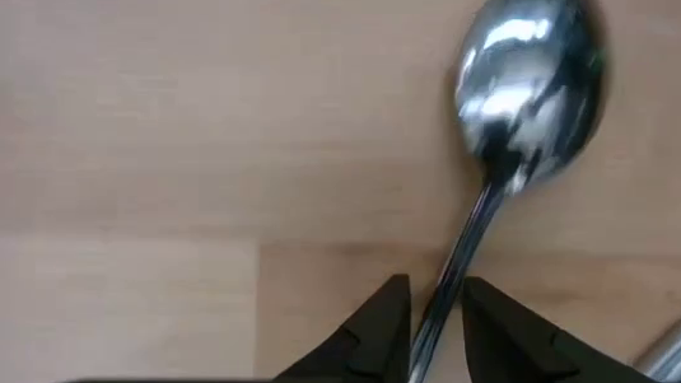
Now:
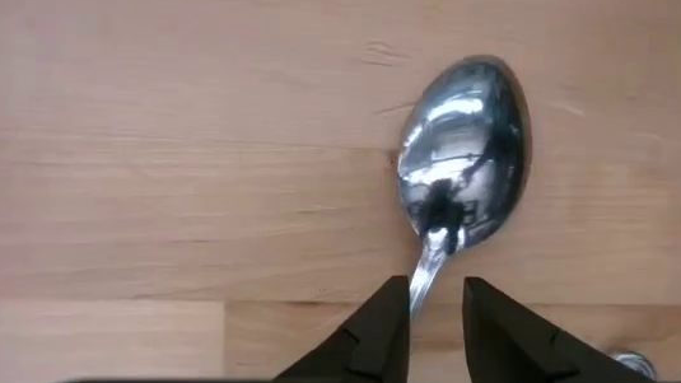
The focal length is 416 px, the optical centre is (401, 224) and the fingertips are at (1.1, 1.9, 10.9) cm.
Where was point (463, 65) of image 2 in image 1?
out of view
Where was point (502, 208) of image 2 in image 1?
[570, 146]
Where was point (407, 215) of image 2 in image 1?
[464, 148]
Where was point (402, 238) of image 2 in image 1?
[462, 171]
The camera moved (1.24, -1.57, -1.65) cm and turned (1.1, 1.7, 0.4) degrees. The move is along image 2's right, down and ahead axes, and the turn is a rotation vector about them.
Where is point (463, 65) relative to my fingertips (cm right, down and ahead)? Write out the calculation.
In image 1: out of view, so can't triangulate
Depth ≈ 12.3 cm
Right of the camera = (x - centre x) * depth / focal length = (463 - 401) * 12.3 / 416 = 1.8 cm
Down from the camera = (y - centre y) * depth / focal length = (65 - 224) * 12.3 / 416 = -4.7 cm
From the fingertips = (right, down, depth) - fingertips = (1.8, -4.7, 12.3) - (1.1, 1.9, 10.9) = (0.7, -6.6, 1.4) cm
Is that point where the fingertips would close? no
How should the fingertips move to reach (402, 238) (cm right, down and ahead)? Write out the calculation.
In image 1: (462, 171)
Lens distortion: small
Without the rotation = (462, 171) rotated by (-1.1, -1.7, -0.4) degrees = (449, 179)
Shift in y = 179 - 238 = -59 px
Pixels from centre = 179 - 224 = -45 px
Depth = (focal length * move down - pixels from centre * move ahead) / shift = (416 * (-1.57) - (-45) * (-1.65)) / (-59) = (-653.12 - 74.25) / (-59) = -727.37 / (-59) = 12.3 cm
Right of the camera = (x - centre x) * depth / focal length = (402 - 401) * 12.3 / 416 = 0.0 cm
Down from the camera = (y - centre y) * depth / focal length = (238 - 224) * 12.3 / 416 = 0.4 cm
From the fingertips = (right, down, depth) - fingertips = (0.0, 0.4, 12.3) - (1.1, 1.9, 10.9) = (-1.1, -1.5, 1.4) cm
Is that point where the fingertips would close? no
